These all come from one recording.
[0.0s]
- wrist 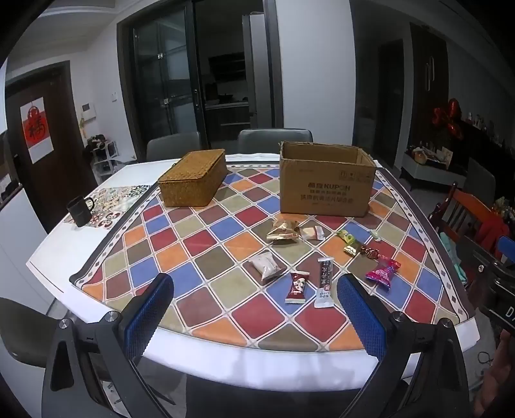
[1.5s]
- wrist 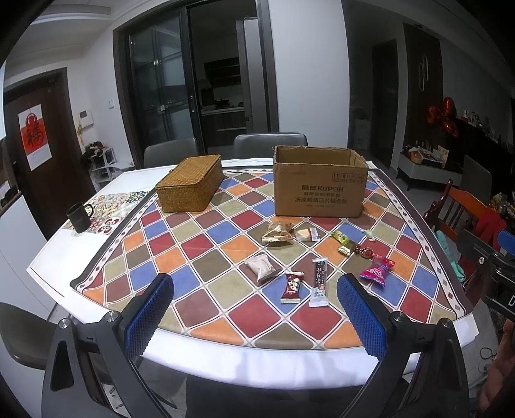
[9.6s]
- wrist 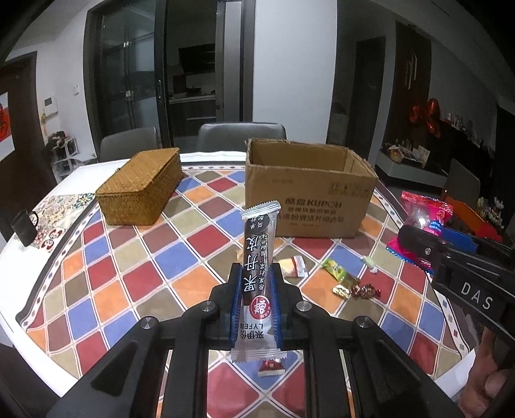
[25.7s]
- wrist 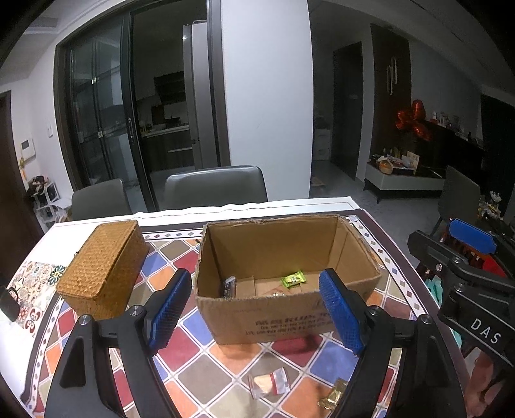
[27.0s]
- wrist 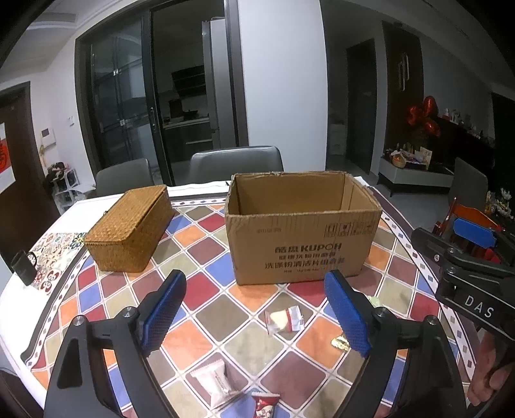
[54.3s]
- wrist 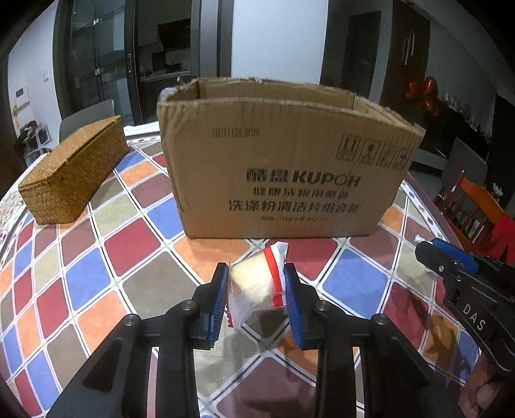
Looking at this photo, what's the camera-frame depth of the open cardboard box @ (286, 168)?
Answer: 15.1 cm.
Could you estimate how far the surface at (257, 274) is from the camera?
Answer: 10.6 cm.
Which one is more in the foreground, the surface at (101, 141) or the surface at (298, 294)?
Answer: The surface at (298, 294).
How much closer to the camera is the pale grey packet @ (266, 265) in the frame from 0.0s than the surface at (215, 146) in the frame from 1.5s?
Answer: 320.4 cm.
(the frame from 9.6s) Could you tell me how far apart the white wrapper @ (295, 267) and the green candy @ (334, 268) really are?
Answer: 7.1 cm.
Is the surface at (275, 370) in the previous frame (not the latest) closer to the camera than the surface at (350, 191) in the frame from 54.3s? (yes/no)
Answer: No.
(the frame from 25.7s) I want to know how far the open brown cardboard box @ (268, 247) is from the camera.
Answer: 34.4 cm.
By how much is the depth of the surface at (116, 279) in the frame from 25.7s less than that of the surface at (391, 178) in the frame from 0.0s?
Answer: 34.1 cm.
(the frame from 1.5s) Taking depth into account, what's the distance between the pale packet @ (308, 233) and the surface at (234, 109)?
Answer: 337.8 cm.
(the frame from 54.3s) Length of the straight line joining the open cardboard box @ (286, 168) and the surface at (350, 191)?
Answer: 7.0 cm.
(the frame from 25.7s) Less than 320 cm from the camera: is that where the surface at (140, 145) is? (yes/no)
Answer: Yes.
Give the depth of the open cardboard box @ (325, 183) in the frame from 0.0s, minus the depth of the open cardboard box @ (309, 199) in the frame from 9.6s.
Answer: 11.1 cm.
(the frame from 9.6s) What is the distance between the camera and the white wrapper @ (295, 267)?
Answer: 31.9 cm.
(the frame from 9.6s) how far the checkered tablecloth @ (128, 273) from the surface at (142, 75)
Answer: 170.6 cm.
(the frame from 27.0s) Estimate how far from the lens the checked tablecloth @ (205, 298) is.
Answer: 31.9 cm.
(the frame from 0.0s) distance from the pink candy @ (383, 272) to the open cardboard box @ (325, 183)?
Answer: 23.6 cm.
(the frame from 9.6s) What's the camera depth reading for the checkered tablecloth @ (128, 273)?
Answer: 30.3 cm.
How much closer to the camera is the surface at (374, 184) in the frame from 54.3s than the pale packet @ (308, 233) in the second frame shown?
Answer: 27.9 cm.
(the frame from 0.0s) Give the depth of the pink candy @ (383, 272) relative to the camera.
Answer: 30.4 cm.
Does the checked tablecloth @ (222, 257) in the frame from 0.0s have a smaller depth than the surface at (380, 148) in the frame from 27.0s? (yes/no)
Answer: Yes.
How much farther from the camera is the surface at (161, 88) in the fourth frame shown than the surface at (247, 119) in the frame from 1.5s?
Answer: 88.9 cm.
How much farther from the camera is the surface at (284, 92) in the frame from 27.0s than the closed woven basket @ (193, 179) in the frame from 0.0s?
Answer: 63.7 cm.
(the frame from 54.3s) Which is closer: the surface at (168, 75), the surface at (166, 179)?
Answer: The surface at (166, 179).
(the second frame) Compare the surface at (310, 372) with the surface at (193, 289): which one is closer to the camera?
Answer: The surface at (310, 372).
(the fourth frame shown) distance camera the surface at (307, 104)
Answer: 115.0 cm.
